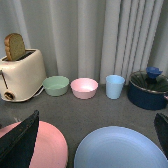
Operator: is the dark blue lidded pot at (151,89) more right than the gripper fingers
Robot: Yes
Operator: Figure out whether the pink plate at (47,145) lies left or right of the hand.
Robot: left
Operator: sideways + vertical offset from gripper axis to the blue plate at (122,148)
(in meters) Number only. Positive means right and down.
Robot: 0.097, 0.270
Operator: how far in front of the tool tip is the blue plate at (122,148), along the approach
(in meters) Number only.
Robot: 0.166
Operator: What is the up/down distance the TCP must travel in the tool frame to align with the pink plate at (47,145)? (in meters) Number only. Positive means down.
Robot: 0.259
